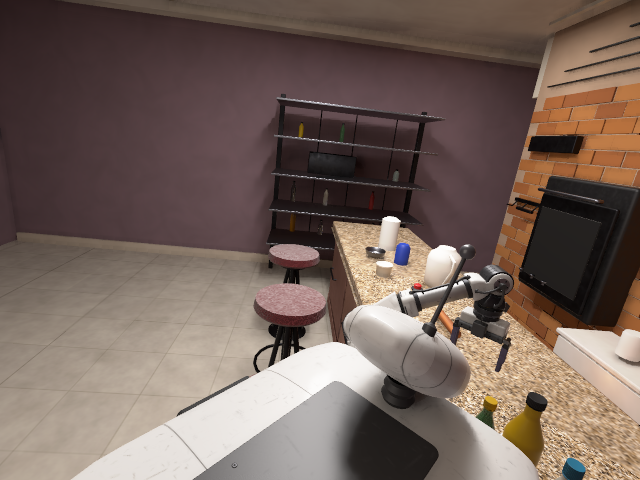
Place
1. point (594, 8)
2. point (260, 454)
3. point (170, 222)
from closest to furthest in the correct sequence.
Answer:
1. point (260, 454)
2. point (594, 8)
3. point (170, 222)

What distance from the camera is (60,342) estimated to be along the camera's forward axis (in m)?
2.666

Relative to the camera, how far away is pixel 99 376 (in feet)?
7.763

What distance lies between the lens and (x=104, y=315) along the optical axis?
309.5 centimetres

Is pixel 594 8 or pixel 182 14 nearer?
pixel 594 8

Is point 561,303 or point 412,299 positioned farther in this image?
point 561,303

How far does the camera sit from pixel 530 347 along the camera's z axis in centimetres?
156.8

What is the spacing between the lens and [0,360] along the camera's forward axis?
2407 millimetres

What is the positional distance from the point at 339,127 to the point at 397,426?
4.286 meters

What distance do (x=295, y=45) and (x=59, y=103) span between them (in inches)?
118.59

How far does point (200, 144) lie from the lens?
4.368m

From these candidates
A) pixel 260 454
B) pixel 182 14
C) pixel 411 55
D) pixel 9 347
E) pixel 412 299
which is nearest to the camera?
pixel 260 454

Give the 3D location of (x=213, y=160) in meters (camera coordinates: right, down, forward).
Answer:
(-1.413, -1.054, 4.434)

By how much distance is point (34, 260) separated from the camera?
404.2cm

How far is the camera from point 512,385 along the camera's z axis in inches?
50.58

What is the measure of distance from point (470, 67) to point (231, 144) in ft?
10.571

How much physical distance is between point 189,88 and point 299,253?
9.075 ft

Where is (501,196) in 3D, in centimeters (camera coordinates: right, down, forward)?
(258.9, -62.1, 476.9)

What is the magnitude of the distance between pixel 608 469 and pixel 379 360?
3.479ft

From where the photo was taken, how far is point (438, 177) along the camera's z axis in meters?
4.646

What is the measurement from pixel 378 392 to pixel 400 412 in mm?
47

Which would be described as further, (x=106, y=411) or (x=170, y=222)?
(x=170, y=222)

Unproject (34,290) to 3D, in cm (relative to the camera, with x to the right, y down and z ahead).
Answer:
(-288.6, 51.0, 337.9)
